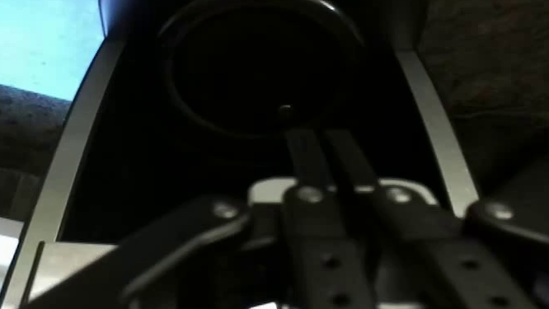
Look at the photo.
The round black tray seen at [259, 66] is at a depth of 39 cm.
Point [32, 11] is at a depth of 40 cm.
Point [519, 300] is at a depth of 10 cm.
